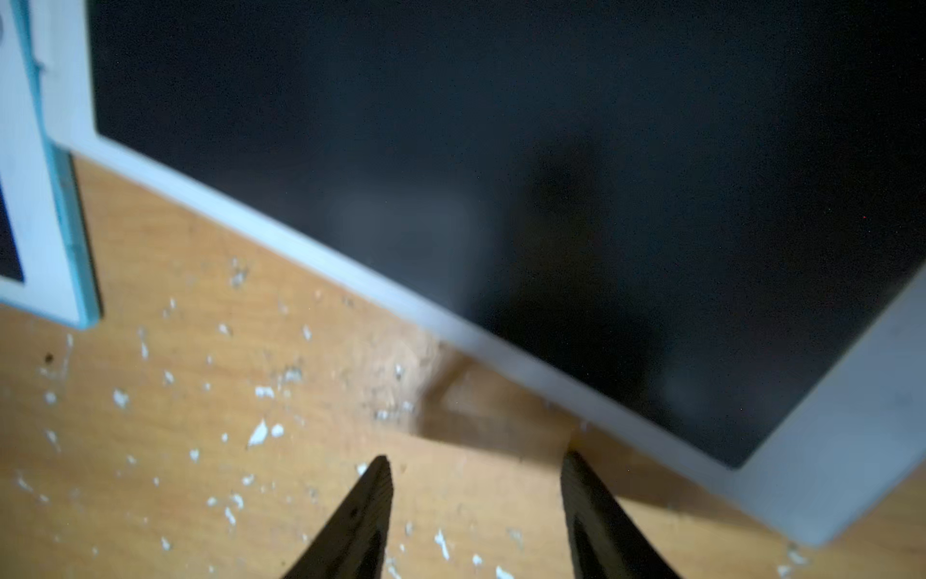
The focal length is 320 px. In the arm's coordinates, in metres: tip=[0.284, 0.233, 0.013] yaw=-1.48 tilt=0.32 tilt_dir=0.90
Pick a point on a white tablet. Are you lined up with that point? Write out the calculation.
White tablet: pixel (625, 191)
Where the gripper would land: (472, 454)
Offset right in the image ≈ 0.035 m
Offset up in the image ≈ 0.074 m
Image right, in the arm's axes = (cos(yaw), sin(yaw)) = (cos(-1.48), sin(-1.48)) = (0.091, -0.996)
Image up, in the arm's axes = (-sin(yaw), cos(yaw)) = (0.996, 0.091)
Move = offset right × image right + offset up × image up = 0.035 × (0.091, -0.996) + 0.074 × (0.996, 0.091) = (0.077, -0.028) m
Goal = tip + move = (0.284, 0.233) + (0.077, -0.028) = (0.361, 0.205) m
Length of the move = √(0.077² + (-0.028)²) = 0.082 m
Lined up (within 0.02 m)? 0.082 ≥ 0.02, so no
